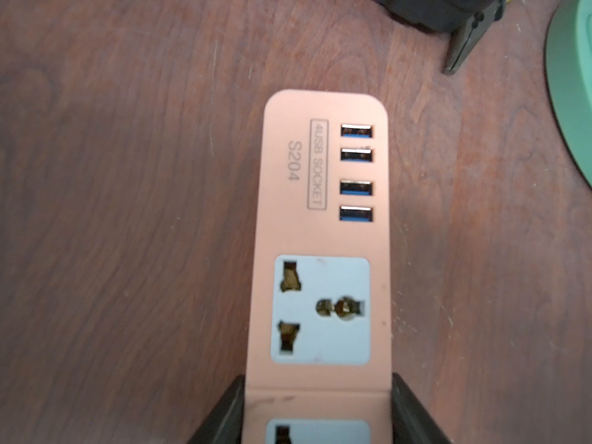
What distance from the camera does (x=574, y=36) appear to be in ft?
0.47

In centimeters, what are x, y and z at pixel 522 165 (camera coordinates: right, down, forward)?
(13.8, -3.2, 14.1)

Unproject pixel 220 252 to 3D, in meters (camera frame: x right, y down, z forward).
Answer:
(-0.031, 0.012, 0.107)

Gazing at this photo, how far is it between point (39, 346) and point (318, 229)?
106 millimetres

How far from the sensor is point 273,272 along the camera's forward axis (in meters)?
0.08

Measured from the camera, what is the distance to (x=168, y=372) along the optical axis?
0.327 ft

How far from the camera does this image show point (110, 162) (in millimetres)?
104

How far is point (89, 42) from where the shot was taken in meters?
0.11

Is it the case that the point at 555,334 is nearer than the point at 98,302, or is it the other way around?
the point at 98,302

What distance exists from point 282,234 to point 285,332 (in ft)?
0.09

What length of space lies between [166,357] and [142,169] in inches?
2.77

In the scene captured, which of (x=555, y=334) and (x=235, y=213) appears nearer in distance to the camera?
(x=235, y=213)

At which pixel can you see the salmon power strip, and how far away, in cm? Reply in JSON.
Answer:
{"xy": [321, 230], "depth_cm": 7.9}

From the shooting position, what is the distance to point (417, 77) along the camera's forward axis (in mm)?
135

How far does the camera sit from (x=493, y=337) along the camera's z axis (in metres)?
0.12

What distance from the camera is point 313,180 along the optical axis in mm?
82

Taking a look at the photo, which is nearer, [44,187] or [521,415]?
[44,187]

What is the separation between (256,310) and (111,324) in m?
0.06
